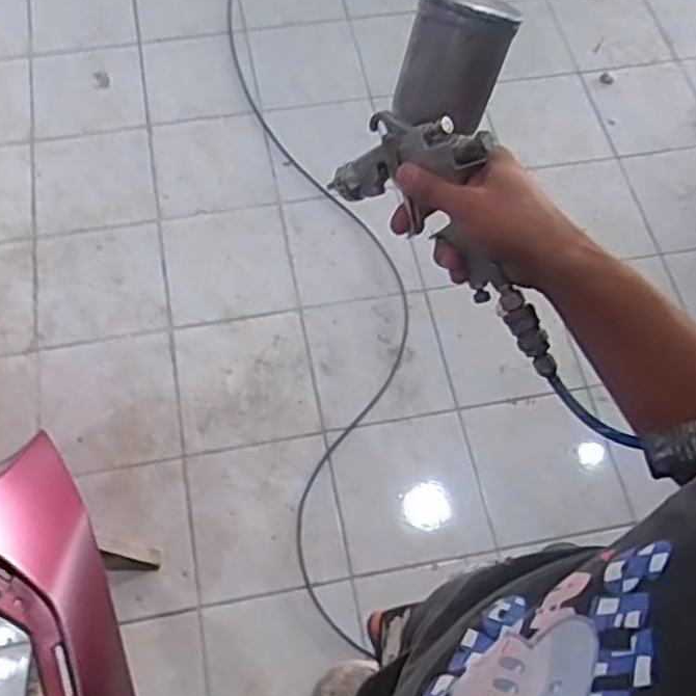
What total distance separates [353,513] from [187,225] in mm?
840

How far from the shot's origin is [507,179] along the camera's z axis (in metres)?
0.490

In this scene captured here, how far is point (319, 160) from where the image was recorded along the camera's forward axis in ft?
6.222

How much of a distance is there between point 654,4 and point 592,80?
0.518 meters

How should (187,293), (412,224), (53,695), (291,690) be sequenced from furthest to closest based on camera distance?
1. (187,293)
2. (291,690)
3. (412,224)
4. (53,695)

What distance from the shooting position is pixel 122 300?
1687 millimetres

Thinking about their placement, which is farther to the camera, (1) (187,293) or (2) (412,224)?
(1) (187,293)

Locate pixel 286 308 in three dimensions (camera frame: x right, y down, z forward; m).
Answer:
(-0.150, -0.097, 1.704)

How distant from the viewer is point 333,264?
5.729 ft

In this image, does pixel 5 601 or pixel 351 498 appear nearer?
pixel 5 601

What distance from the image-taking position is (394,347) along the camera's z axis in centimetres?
170.7

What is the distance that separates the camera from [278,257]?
176.7cm

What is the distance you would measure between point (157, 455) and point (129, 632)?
0.356 meters

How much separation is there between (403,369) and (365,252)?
309mm

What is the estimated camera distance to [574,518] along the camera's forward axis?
1582 mm

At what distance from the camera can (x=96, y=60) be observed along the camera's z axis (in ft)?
6.663

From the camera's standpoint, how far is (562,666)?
321 mm

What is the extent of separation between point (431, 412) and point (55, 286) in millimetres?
956

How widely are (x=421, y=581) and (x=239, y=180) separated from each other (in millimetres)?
1105

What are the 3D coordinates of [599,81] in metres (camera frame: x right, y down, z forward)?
(0.782, -0.830, 2.206)

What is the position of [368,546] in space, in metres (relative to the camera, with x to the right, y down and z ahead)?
(0.042, 0.418, 1.504)

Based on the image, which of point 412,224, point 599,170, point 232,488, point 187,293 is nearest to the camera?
point 412,224

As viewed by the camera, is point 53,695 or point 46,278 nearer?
point 53,695
